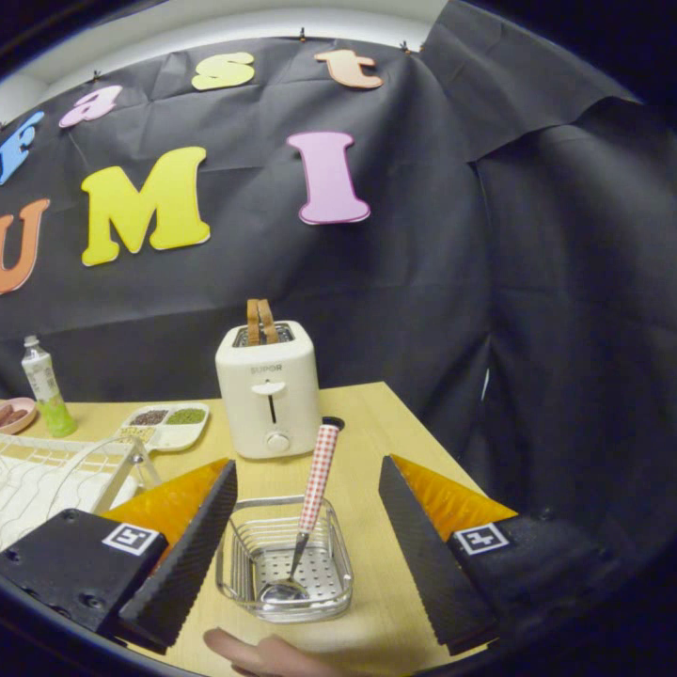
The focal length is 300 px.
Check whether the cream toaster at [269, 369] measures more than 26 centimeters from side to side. no
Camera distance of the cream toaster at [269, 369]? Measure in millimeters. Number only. 338
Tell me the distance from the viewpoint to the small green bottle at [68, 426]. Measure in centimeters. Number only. 41.5
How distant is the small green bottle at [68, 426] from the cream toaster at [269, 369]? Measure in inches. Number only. 17.8
